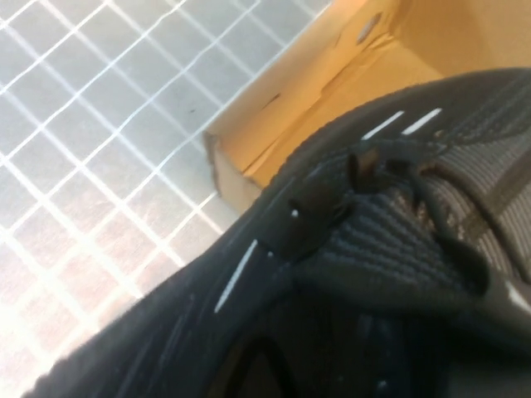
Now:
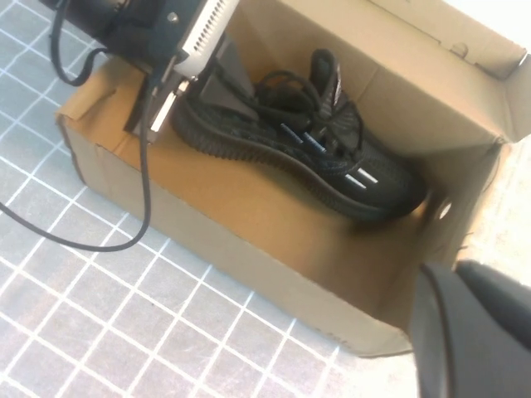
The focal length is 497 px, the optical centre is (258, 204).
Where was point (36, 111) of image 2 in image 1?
[172, 91]
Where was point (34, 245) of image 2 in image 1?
[148, 256]
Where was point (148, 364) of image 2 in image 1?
out of view
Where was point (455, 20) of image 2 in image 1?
out of view
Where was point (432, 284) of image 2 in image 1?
on the gripper
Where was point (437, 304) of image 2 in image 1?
on the gripper
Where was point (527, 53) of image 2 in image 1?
out of view
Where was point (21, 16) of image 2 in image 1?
out of view
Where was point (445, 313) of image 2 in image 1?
on the gripper
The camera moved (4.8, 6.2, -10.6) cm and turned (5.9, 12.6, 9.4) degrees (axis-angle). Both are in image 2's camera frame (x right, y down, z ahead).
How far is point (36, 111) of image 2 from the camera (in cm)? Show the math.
Match in image 1: (172, 91)
Lens distortion: small
Without the rotation = (172, 91) rotated by (-5.9, -12.6, -9.4) degrees = (41, 163)
Shift in y = 163 - 111 = 52 px
Pixels from centre = 163 - 204 = -41 px
Depth = (focal length * move down - pixels from centre * move ahead) / shift = (497 * 6.2 - (-41) * (-10.6)) / 52 = (3081.4 - 434.6) / 52 = 2646.8 / 52 = 50.9 cm
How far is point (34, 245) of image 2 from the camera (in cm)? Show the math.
Match in image 1: (148, 256)
Lens distortion: small
Without the rotation = (148, 256) rotated by (-5.9, -12.6, -9.4) degrees = (38, 343)
Shift in y = 343 - 245 = 98 px
Pixels from centre = 343 - 204 = 139 px
Depth = (focal length * move down - pixels from centre * move ahead) / shift = (497 * 6.2 - 139 * (-10.6)) / 98 = (3081.4 - (-1473.4)) / 98 = 4554.8 / 98 = 46.5 cm
